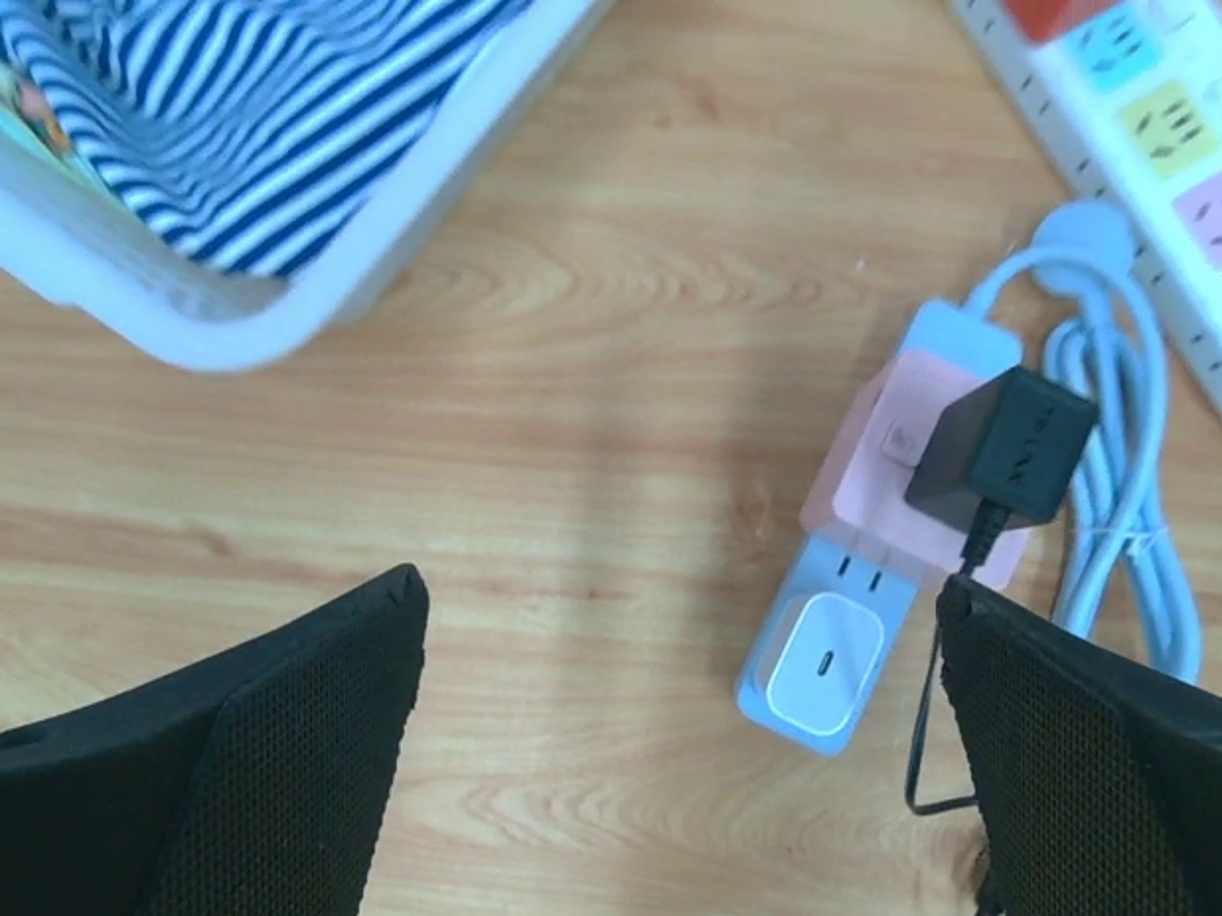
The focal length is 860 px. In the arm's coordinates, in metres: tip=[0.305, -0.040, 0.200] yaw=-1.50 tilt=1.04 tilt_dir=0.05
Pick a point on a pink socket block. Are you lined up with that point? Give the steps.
Pink socket block: at (855, 512)
Where the gripper would land if lowered vertically: (667, 610)
Gap right in the image ≈ 0.055 m
Gap up in the image ≈ 0.028 m
Image right, in the arm's axes = (cos(yaw), sin(yaw)) = (cos(-1.50), sin(-1.50)) = (0.071, -0.997)
Image up, in the arm's axes = (-sin(yaw), cos(yaw)) = (0.997, 0.071)
Move = gap right · image right + gap up · image up = 0.055 · (0.071, -0.997) + 0.028 · (0.997, 0.071) = (0.032, -0.053) m
Target = tip + move = (0.305, -0.040) + (0.032, -0.053) = (0.337, -0.093) m
Distance to move = √(0.032² + (-0.053)²) = 0.062 m
Lined up (within 0.02 m)? 0.062 ≥ 0.02, so no
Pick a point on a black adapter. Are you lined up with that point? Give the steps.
Black adapter: at (1013, 433)
Where the gripper would land if lowered vertically: (667, 610)
Gap right in the image ≈ 0.083 m
Gap up in the image ≈ 0.042 m
Image right, in the arm's axes = (cos(yaw), sin(yaw)) = (cos(-1.50), sin(-1.50)) = (0.071, -0.997)
Image up, in the arm's axes = (-sin(yaw), cos(yaw)) = (0.997, 0.071)
Move = gap right · image right + gap up · image up = 0.083 · (0.071, -0.997) + 0.042 · (0.997, 0.071) = (0.048, -0.080) m
Target = tip + move = (0.305, -0.040) + (0.048, -0.080) = (0.353, -0.120) m
Distance to move = √(0.048² + (-0.080)²) = 0.093 m
Lined up (within 0.02 m)? 0.093 ≥ 0.02, so no
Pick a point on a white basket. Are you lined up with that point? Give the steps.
White basket: at (216, 324)
Where the gripper would land if lowered vertically: (667, 610)
Gap right in the image ≈ -0.129 m
Gap up in the image ≈ 0.074 m
Image right, in the arm's axes = (cos(yaw), sin(yaw)) = (cos(-1.50), sin(-1.50)) = (0.071, -0.997)
Image up, in the arm's axes = (-sin(yaw), cos(yaw)) = (0.997, 0.071)
Move = gap right · image right + gap up · image up = -0.129 · (0.071, -0.997) + 0.074 · (0.997, 0.071) = (0.065, 0.134) m
Target = tip + move = (0.305, -0.040) + (0.065, 0.134) = (0.370, 0.094) m
Distance to move = √(0.065² + 0.134²) = 0.149 m
Lined up (within 0.02 m)? 0.149 ≥ 0.02, so no
